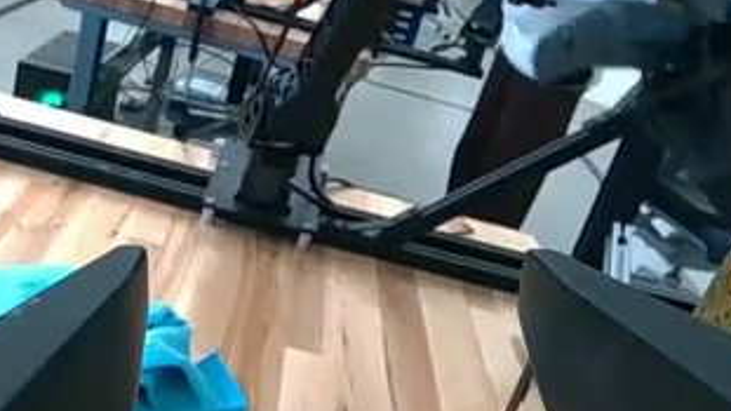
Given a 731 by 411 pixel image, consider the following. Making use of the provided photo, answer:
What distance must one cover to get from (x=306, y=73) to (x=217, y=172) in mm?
192

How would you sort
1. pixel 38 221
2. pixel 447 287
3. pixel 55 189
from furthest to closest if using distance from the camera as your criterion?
pixel 447 287 → pixel 55 189 → pixel 38 221

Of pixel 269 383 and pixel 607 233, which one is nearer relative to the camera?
pixel 269 383

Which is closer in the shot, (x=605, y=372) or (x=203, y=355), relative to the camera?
(x=605, y=372)

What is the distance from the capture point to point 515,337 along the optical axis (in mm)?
794

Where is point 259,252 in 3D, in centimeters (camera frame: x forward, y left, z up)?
(79.0, 11.2, -4.8)

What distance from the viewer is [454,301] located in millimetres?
822

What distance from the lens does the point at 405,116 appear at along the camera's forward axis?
3847 mm

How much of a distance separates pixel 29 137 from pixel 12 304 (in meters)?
0.370

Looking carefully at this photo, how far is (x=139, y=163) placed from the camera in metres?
0.857

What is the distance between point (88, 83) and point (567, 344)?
6.124ft

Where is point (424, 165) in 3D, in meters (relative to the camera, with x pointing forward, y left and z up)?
(3.280, -0.238, 0.173)

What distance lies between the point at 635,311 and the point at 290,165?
0.739 meters

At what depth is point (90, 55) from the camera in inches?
69.32

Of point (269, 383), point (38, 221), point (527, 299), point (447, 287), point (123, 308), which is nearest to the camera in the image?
point (123, 308)

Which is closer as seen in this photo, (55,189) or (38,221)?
(38,221)

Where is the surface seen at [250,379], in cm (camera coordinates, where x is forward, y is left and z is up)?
(59.9, 9.2, -13.5)

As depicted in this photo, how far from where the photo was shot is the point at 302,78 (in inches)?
29.05

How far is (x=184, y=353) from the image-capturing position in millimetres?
541

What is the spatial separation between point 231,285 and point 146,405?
0.218 meters

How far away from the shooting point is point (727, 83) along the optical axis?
0.324 metres

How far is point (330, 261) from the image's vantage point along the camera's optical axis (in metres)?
0.817

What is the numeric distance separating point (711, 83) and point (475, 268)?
564 mm
